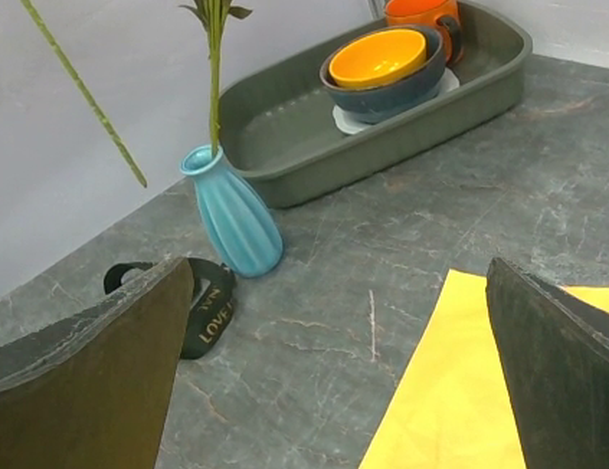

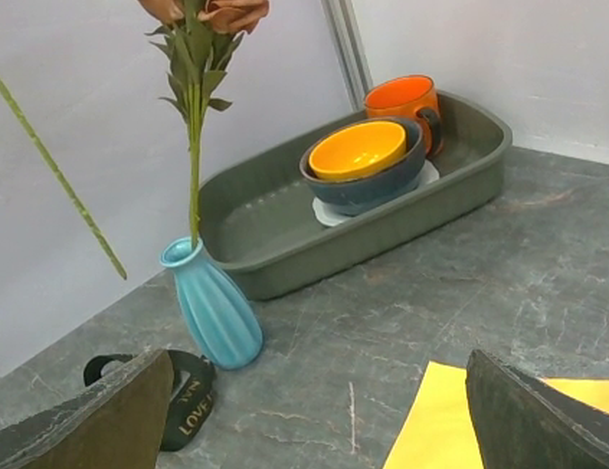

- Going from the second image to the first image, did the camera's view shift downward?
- yes
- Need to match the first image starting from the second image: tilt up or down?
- down
